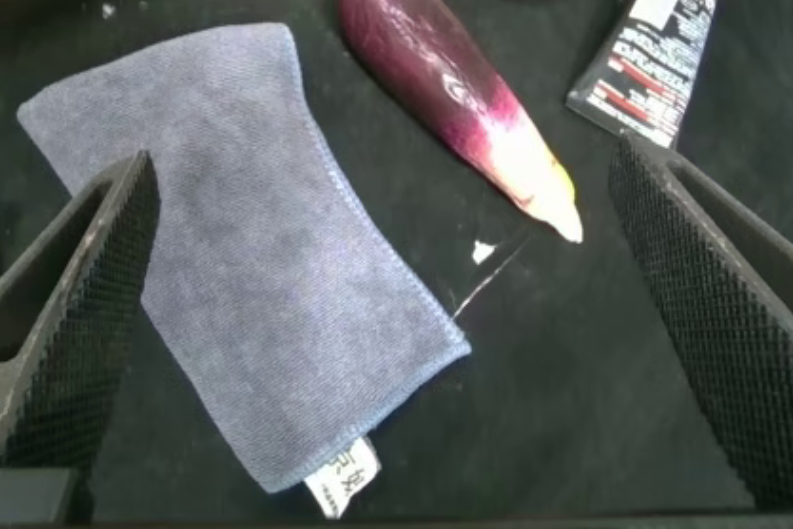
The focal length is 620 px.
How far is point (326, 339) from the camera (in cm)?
23.2
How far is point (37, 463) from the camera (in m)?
0.07
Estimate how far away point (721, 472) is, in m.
0.30
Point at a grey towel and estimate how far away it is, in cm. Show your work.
Position in the image: (305, 328)
Opposite edges: (138, 51), (378, 422)
Size in pixels = sqrt((378 - 138)**2 + (422 - 51)**2) = 442 px
Real size ~ 16.7 cm
Distance from the camera = focal length * real size / size in pixels = 620 * 16.7 / 442 = 23.4 cm
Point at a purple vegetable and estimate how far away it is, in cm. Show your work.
Position in the image: (407, 37)
Opposite edges: (437, 132), (498, 77)
Size in pixels = sqrt((498 - 437)**2 + (132 - 77)**2) = 82 px
Real size ~ 3.8 cm
Distance from the camera = focal length * real size / size in pixels = 620 * 3.8 / 82 = 28.7 cm
